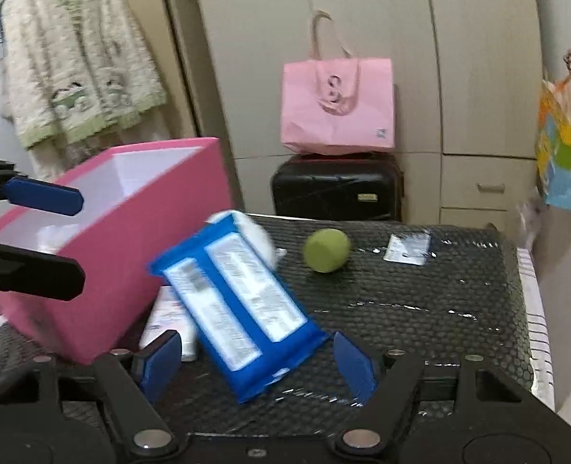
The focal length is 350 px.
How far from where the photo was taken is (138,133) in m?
1.242

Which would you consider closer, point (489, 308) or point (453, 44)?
point (489, 308)

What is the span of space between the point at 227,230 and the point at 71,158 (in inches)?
43.59

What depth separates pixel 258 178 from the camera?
1.225 meters

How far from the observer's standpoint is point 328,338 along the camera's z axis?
259mm

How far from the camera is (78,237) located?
9.57 inches

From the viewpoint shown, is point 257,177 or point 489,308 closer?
point 489,308

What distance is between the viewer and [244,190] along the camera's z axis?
1264 millimetres

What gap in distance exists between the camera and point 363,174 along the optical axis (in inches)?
35.43

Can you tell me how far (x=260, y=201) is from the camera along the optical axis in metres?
1.272

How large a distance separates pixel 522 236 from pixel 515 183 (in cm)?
17.9

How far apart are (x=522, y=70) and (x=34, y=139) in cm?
144.7

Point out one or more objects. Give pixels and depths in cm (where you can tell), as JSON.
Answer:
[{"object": "black mesh-covered table", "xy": [428, 308]}, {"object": "flat blue plastic wipes pack", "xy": [235, 303], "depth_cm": 25.4}]

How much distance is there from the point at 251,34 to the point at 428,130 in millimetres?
608

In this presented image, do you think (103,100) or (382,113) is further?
(103,100)

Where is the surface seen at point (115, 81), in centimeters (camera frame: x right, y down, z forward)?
(-57.4, -53.5, 105.1)

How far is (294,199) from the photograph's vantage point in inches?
38.38

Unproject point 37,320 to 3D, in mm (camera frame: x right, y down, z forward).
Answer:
(-208, 72, 239)
